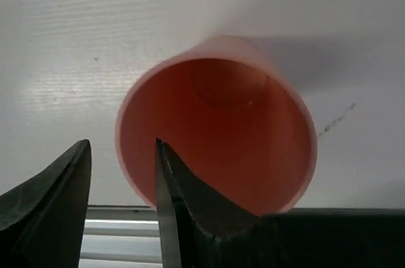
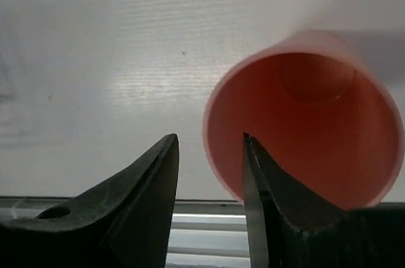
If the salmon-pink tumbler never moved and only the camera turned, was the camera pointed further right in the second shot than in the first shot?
no
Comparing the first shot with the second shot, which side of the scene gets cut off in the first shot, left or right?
left
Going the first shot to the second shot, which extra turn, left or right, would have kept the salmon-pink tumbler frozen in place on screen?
right
